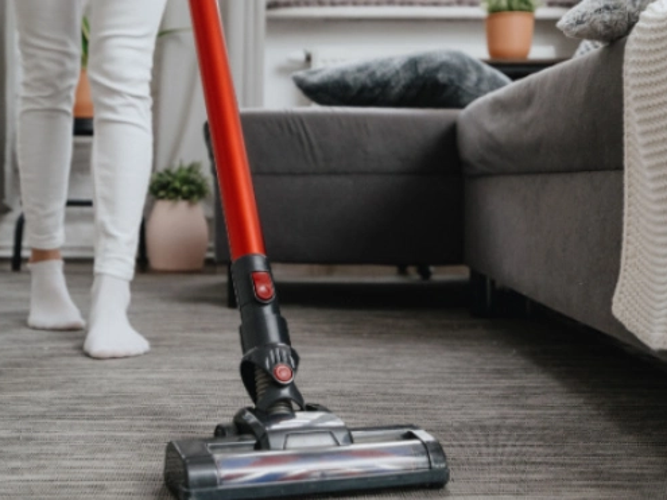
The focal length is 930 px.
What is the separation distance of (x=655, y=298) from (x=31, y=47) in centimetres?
101

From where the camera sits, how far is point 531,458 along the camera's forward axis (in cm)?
80

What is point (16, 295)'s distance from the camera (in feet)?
6.82

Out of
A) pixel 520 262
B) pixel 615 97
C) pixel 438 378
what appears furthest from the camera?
pixel 520 262

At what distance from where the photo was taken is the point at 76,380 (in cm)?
114

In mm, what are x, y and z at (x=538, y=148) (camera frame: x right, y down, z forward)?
(275, -136, 1242)

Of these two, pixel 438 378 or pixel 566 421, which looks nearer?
pixel 566 421

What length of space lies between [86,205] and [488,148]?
1780 mm

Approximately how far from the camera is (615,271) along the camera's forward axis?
0.94 m

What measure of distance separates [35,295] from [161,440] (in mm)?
784

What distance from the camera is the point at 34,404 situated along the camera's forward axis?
1015 millimetres

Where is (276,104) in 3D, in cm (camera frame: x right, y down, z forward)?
(-20, -51, 326)

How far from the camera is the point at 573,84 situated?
3.49ft

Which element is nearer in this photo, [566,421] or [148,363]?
[566,421]

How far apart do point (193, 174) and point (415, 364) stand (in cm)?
174

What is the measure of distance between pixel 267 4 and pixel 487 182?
1768 millimetres

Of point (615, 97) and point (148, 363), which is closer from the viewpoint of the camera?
point (615, 97)

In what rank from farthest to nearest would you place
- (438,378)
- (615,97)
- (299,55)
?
1. (299,55)
2. (438,378)
3. (615,97)

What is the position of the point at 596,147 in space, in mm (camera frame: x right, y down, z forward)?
(288, -112, 1012)

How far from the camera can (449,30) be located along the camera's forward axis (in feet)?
10.5

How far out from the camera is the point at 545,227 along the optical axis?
124cm

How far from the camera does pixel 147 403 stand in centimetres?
102

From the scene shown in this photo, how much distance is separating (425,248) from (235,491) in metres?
1.29
